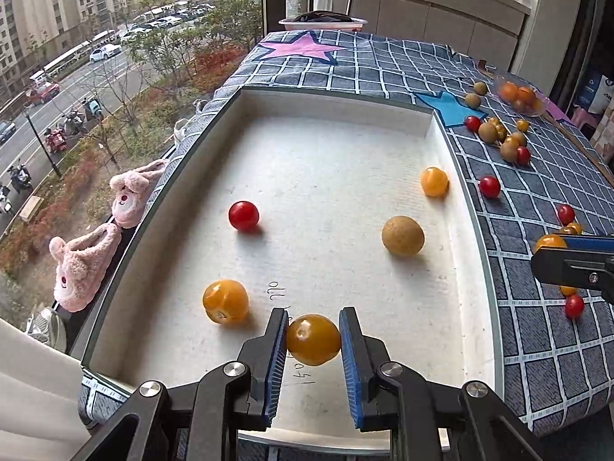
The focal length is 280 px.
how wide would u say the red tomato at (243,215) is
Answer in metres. approximately 0.021 metres
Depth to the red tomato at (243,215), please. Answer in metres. approximately 0.177 metres
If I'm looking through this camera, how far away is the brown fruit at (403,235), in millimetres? approximately 165 millimetres
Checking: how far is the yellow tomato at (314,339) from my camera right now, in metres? approximately 0.109 metres
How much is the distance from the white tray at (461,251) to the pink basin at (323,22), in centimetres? approximately 119.3 centimetres
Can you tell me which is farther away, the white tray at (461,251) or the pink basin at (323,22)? the pink basin
